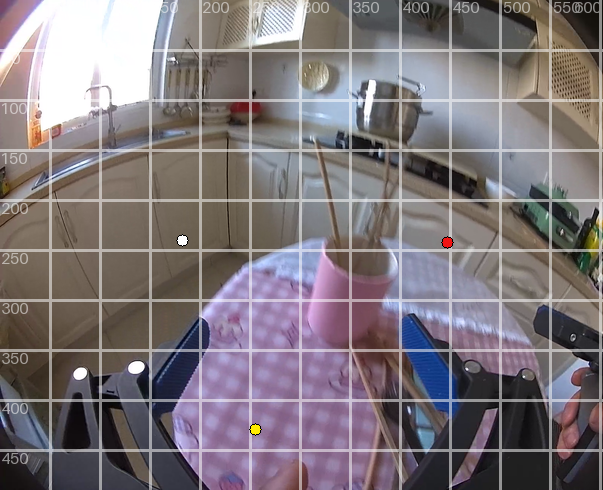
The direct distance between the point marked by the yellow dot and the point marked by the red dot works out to 0.741 meters.
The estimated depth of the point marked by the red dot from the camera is 0.659 meters.
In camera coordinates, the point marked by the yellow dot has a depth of 0.167 meters.
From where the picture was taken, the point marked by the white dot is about 1.090 meters away.
